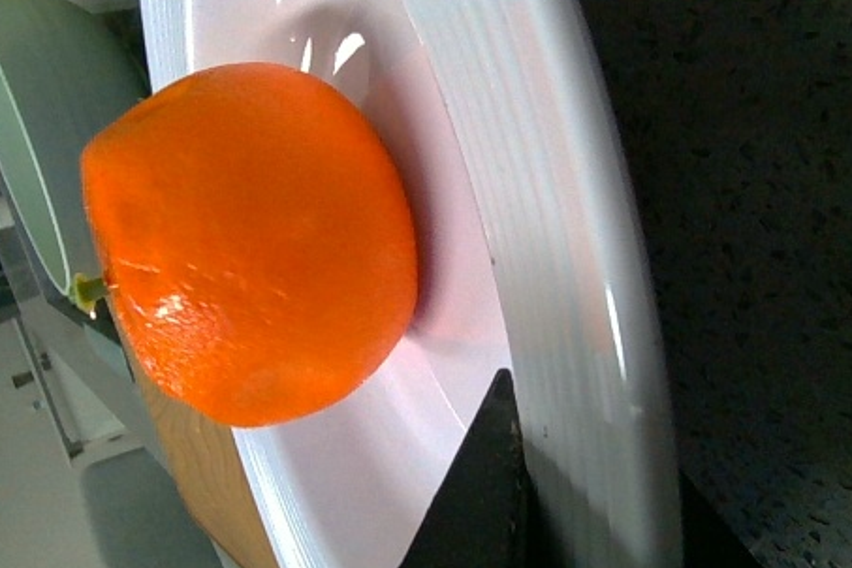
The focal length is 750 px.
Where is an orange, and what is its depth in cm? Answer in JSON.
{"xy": [249, 211], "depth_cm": 12.3}
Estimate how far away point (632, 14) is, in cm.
10.7
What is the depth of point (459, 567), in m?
0.066
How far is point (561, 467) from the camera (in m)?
0.072
